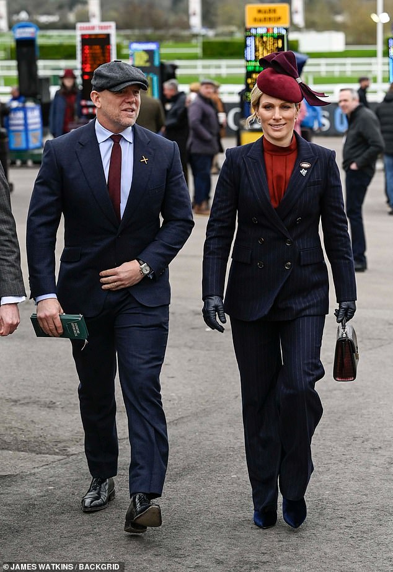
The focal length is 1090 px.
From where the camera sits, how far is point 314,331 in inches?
185

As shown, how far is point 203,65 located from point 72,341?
46.6 meters

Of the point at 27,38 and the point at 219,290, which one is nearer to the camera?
the point at 219,290

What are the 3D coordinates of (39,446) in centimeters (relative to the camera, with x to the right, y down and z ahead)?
(-87, 89, 606)

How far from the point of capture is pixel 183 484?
17.5ft

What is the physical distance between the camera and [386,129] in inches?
643

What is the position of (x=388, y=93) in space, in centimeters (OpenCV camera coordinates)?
(296, -297, 1677)

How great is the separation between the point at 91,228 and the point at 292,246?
89 cm

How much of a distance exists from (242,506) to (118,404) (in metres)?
2.10

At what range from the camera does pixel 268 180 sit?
4750mm

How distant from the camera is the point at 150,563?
4.35m

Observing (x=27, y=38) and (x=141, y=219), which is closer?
(x=141, y=219)

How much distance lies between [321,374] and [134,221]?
1053 millimetres

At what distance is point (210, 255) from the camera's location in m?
4.84

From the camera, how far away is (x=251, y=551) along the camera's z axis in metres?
4.48

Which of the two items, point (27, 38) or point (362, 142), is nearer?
point (362, 142)

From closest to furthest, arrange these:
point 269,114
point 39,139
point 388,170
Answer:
point 269,114 < point 388,170 < point 39,139

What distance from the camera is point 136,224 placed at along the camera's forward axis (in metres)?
4.79

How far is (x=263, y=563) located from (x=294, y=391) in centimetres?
72

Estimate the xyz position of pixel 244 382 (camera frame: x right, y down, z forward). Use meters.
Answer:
(0.21, 0.43, 4.82)

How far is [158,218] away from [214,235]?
0.29m

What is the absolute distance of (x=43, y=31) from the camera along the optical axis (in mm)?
78250

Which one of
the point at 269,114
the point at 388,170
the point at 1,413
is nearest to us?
the point at 269,114
